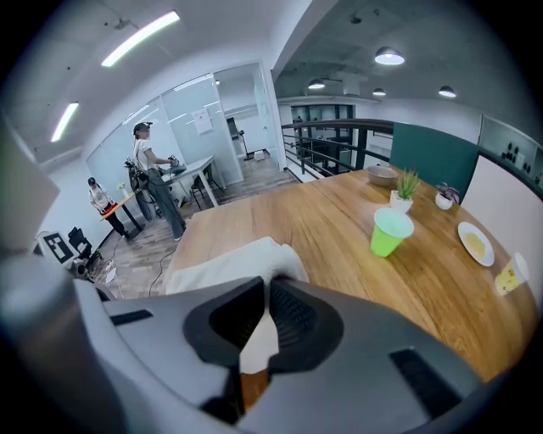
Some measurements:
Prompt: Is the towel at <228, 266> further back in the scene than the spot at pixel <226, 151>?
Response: No.

